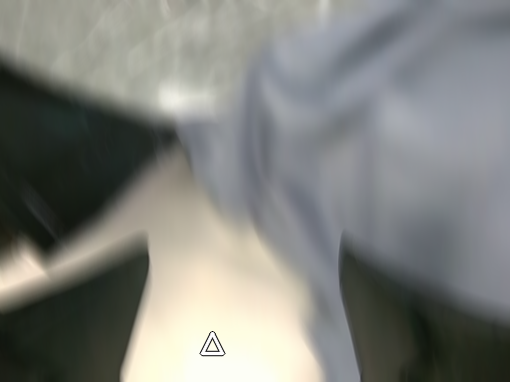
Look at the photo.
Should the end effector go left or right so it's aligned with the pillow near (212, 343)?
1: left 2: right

1

